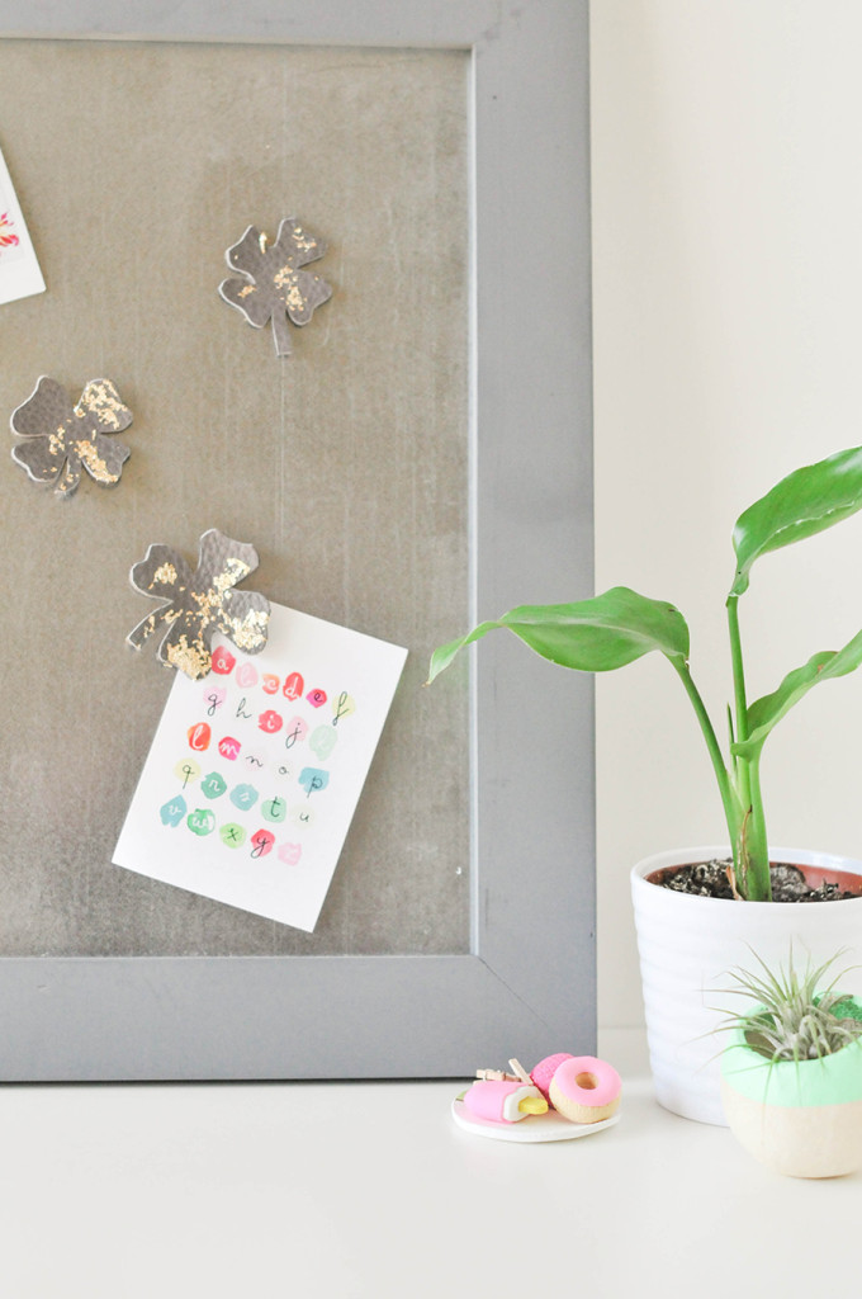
> I'm curious how wide the four-leaf clover magnet seen at 200,601 is. Measure in centimeters. Format: JSON
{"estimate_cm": 5}
> How long is the small white plate seen at 527,1127, as best you can tell, in centimeters? Format: JSON
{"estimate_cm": 5}
> Tell me how far it is between the plant stem seen at 748,782 and the four-leaf clover magnet seen at 200,601. Measure in centimeters. Format: JSON
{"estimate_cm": 20}
> need width of the alphabet card seen at 264,768
Measure in centimeters. Format: JSON
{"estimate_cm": 8}
> Please report the distance between the lens and the four-leaf clover magnet seen at 200,601. Measure in centimeters. Format: JSON
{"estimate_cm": 58}
> How much length does the alphabet card seen at 264,768 have, in centimeters? Format: JSON
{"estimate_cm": 11}
> Next: overall length of the plant stem seen at 748,782. Measure in centimeters. Format: JSON
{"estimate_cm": 10}
